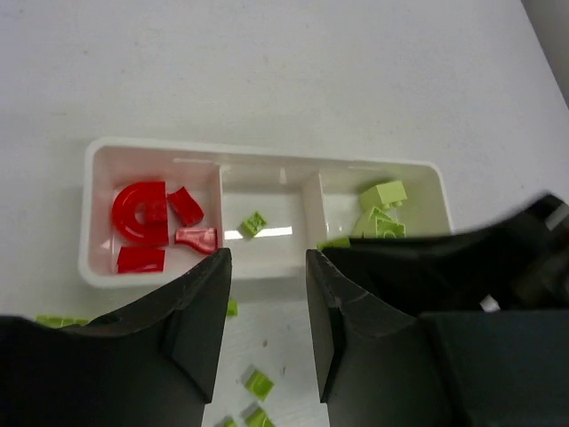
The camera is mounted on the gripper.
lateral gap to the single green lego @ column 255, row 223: Left by 0.8 inches.
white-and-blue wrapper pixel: Not in this picture.
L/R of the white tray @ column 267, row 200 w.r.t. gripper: Left.
